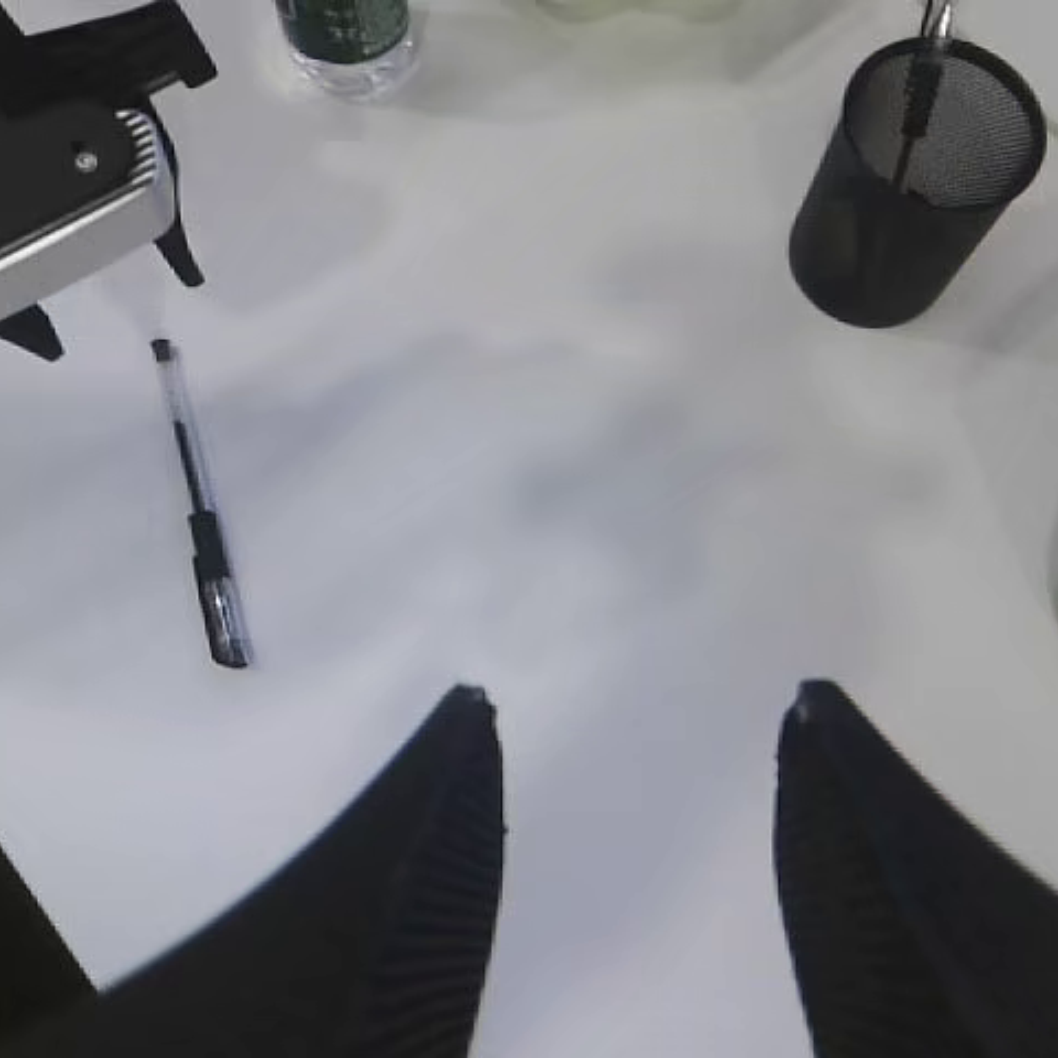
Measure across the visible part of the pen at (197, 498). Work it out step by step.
True size ≈ 15.0 cm
Opposite edges: (165, 341), (232, 667)
Size in pixels = √((232 - 165)² + (667 - 341)²) = 333 px
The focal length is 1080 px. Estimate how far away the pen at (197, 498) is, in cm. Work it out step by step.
Distance = focal length × true size / size in pixels = 1080 × 15.0 / 333 = 48.6 cm
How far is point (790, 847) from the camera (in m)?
0.110
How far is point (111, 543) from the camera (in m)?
0.453
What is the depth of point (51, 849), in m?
0.415
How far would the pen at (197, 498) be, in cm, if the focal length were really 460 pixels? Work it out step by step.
Distance = focal length × true size / size in pixels = 460 × 15.0 / 333 = 20.7 cm
